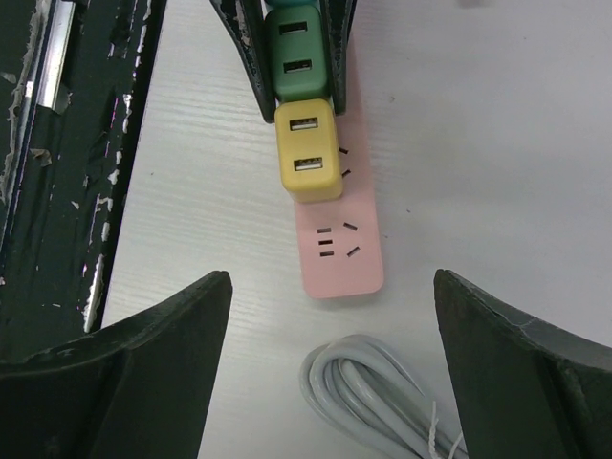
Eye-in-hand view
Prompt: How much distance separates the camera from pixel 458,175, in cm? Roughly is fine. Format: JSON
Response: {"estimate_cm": 25}

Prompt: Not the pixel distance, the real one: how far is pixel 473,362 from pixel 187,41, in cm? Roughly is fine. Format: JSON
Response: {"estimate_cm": 25}

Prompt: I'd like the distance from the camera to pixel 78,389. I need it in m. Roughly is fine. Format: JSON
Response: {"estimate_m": 0.06}

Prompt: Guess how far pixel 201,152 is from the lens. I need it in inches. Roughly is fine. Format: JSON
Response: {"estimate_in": 10}

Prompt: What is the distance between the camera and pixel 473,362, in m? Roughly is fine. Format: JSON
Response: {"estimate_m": 0.10}

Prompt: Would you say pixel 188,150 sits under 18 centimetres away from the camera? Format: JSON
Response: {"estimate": false}

